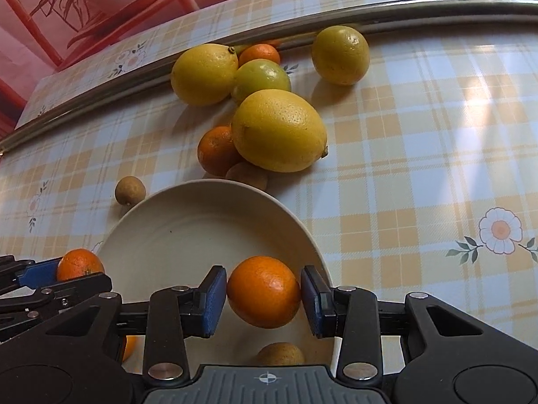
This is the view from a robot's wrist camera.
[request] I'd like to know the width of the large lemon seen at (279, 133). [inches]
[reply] 2.4 inches
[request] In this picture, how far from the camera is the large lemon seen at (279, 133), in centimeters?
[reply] 19.5 centimeters
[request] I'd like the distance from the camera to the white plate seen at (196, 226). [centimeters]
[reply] 23.8 centimeters
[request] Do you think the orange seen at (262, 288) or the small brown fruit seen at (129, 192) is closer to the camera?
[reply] The orange
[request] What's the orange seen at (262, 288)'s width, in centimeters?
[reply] 3.2 centimeters
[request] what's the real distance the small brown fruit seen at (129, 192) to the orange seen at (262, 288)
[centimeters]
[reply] 17.7 centimeters
